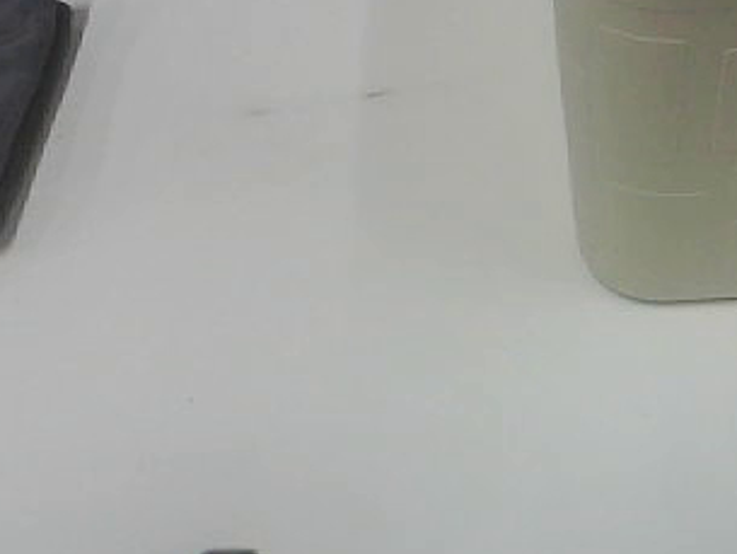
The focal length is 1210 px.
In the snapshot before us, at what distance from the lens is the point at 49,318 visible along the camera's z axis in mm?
482

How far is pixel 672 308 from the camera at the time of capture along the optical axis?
44.5cm

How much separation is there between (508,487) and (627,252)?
0.095 m

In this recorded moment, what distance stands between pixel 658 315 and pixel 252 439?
0.155 m

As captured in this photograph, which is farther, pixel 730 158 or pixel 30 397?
pixel 30 397

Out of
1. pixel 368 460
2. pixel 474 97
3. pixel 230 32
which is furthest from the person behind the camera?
pixel 230 32

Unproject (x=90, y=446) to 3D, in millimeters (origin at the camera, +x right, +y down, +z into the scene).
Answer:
(-97, 60, 439)

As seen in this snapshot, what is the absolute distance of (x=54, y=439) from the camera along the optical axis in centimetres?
44.4

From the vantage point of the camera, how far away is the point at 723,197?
395mm

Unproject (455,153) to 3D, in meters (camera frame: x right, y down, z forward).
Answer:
(0.037, -0.053, 0.515)

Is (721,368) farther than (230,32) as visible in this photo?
No

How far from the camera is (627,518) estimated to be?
39.1 cm

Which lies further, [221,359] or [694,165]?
[221,359]

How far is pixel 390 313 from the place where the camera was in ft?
1.516

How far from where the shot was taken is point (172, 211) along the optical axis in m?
0.513

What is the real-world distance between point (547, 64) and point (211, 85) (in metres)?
0.153

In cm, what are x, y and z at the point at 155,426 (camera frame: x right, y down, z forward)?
(-7.5, 5.4, 44.1)

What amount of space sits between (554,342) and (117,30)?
28.2 cm

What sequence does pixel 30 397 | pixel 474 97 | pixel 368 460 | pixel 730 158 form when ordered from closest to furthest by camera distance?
pixel 730 158, pixel 368 460, pixel 30 397, pixel 474 97

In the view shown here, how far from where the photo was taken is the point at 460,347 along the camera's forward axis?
17.57 inches

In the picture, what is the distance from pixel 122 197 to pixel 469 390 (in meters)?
0.180

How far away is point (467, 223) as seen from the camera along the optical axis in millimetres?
488

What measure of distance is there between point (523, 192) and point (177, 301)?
0.475 feet
